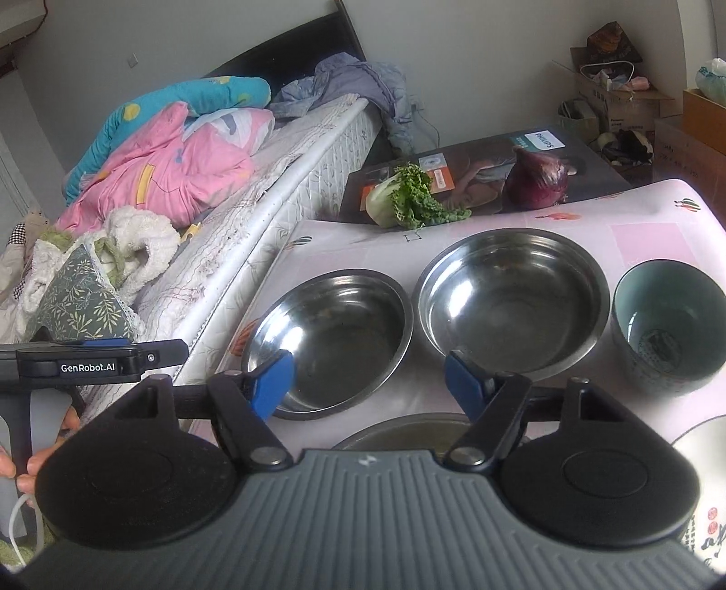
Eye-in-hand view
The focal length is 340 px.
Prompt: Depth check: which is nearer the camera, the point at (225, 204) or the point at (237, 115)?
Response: point at (225, 204)

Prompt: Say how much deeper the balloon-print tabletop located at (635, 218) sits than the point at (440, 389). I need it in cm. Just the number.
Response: 5.5

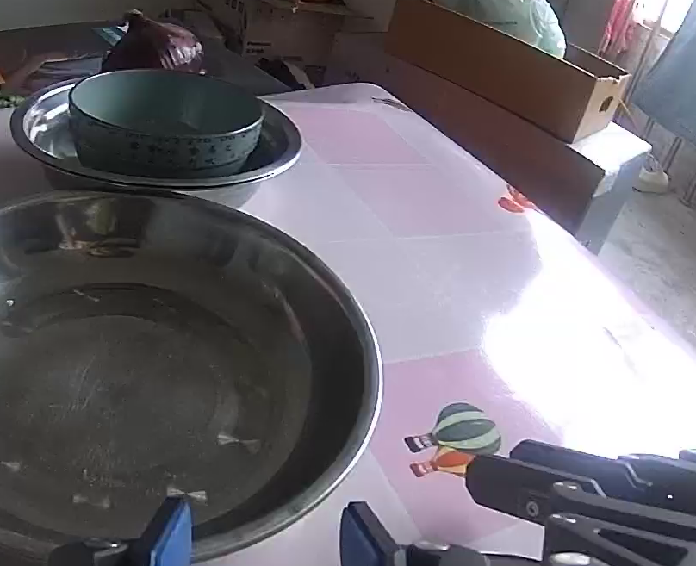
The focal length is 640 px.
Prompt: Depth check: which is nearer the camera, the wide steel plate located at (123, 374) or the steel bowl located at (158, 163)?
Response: wide steel plate

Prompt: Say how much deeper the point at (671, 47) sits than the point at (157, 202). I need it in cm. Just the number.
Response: 190.0

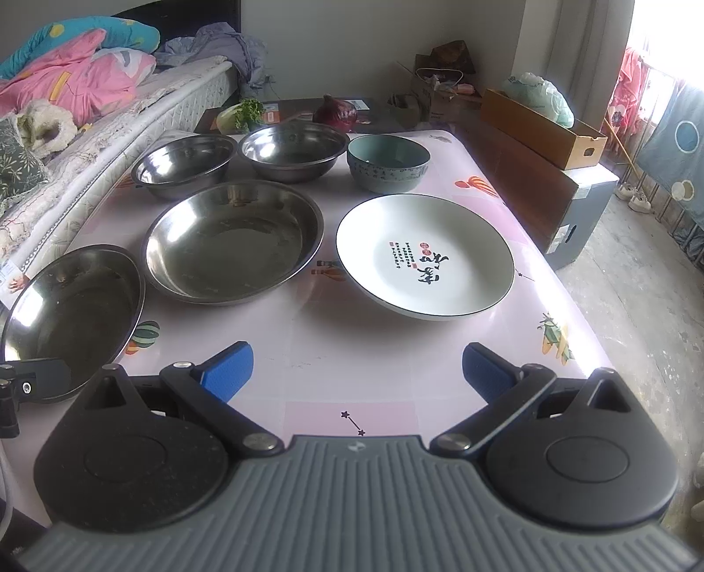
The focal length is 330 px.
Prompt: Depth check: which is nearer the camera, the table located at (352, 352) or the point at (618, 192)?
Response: table located at (352, 352)

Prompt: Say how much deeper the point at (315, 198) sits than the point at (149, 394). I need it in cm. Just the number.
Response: 36.0

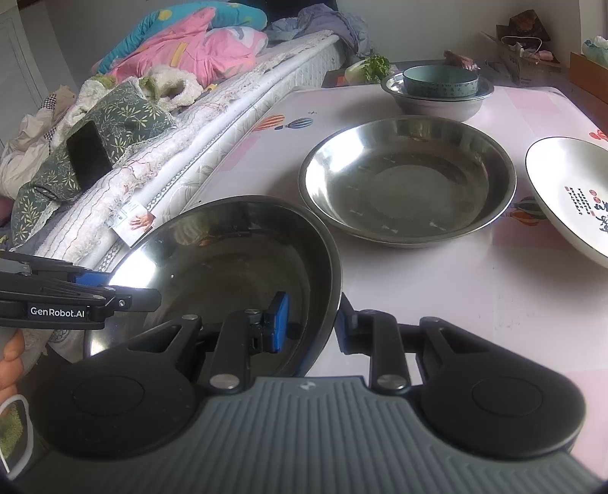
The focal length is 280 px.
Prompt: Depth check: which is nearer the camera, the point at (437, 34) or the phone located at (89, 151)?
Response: phone located at (89, 151)

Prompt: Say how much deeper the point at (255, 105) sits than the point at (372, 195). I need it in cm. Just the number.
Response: 41.6

